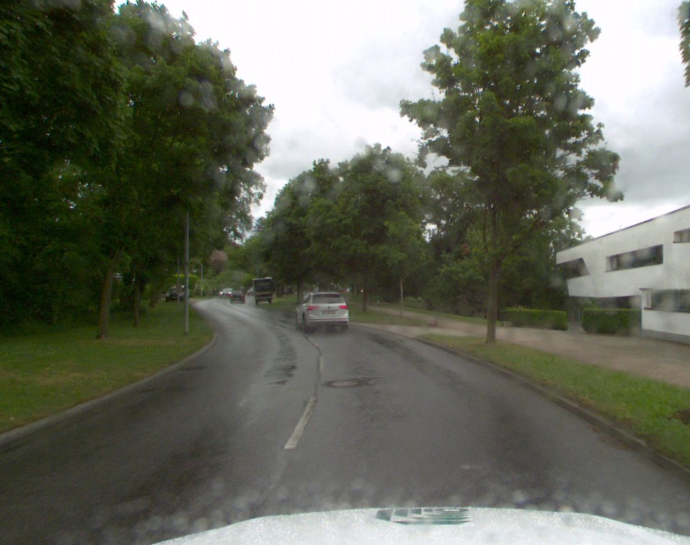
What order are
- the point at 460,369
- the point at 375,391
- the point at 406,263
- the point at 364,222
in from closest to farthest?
the point at 375,391
the point at 460,369
the point at 406,263
the point at 364,222

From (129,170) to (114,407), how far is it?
9.95 metres

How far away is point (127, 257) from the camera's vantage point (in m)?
22.4

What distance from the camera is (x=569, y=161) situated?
15906mm

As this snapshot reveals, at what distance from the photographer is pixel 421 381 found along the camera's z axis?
9.67 meters

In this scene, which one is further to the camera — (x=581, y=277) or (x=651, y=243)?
(x=581, y=277)

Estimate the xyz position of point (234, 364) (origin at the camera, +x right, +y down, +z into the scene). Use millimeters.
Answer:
(-2468, 2123, 13613)

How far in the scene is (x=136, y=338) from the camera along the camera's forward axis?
63.7ft

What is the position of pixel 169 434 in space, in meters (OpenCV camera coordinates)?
(-1.96, 1.84, 6.80)

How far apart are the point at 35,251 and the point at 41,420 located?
16502 mm

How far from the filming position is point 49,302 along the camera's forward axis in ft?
80.9

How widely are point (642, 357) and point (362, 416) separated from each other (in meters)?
9.04

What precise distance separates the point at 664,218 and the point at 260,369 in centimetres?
2743

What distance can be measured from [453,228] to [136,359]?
4940 cm

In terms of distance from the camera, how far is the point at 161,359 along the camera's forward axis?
1377cm

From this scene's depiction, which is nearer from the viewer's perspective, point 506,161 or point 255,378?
point 255,378

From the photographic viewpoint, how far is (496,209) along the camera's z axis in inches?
624

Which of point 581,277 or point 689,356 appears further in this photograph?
point 581,277

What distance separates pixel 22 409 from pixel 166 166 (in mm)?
11654

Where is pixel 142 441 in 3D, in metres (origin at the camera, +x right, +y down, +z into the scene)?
(-2.17, 1.83, 6.51)

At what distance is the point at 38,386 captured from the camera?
952 centimetres

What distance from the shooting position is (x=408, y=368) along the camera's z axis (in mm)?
11363

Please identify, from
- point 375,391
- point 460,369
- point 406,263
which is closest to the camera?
point 375,391
